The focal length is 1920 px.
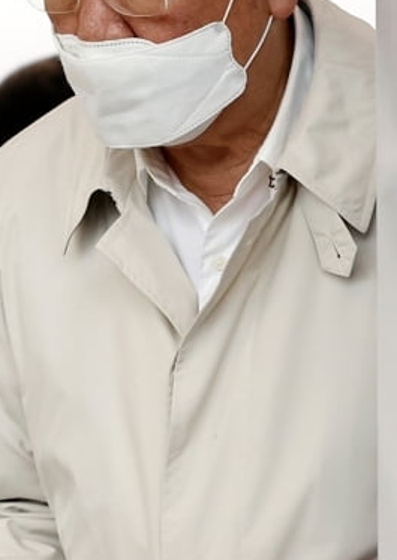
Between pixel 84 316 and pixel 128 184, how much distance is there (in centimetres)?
13

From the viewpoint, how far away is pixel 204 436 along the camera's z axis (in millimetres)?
1767

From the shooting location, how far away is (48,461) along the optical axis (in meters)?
1.85

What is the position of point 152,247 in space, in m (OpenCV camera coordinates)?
(-0.04, -0.03, 1.81)

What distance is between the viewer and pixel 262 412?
69.1 inches

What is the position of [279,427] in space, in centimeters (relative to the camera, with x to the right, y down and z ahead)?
(7, 13, 175)

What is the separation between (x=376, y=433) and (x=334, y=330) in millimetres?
103

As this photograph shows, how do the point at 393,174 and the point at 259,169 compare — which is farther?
the point at 259,169

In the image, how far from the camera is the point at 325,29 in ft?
6.11

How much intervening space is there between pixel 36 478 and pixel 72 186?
30cm

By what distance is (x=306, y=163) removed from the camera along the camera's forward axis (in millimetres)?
1754

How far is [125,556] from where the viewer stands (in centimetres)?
178

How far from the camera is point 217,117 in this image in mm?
1845

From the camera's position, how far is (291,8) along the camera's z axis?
1860 mm

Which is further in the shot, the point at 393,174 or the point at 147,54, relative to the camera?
the point at 147,54

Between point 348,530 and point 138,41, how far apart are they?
19.3 inches

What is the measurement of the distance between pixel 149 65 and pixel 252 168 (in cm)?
14

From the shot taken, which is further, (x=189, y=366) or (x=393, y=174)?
(x=189, y=366)

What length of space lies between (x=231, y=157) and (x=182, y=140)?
0.08 m

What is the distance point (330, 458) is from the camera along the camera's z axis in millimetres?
1731

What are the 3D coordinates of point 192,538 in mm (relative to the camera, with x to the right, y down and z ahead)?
(-5, 236, 1756)
